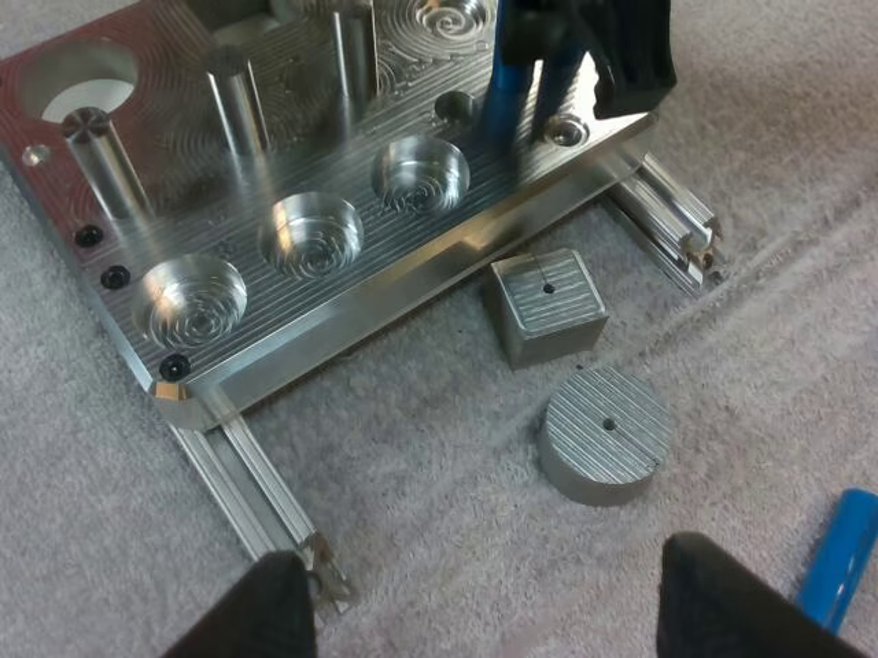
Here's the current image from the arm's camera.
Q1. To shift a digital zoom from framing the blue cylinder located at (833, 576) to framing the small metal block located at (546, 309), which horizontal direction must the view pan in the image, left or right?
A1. left

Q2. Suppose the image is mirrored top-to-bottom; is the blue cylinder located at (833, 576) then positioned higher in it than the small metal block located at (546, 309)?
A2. yes

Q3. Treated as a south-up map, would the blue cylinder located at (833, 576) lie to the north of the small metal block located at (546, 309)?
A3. yes

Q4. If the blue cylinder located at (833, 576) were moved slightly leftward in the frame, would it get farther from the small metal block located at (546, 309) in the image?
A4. no

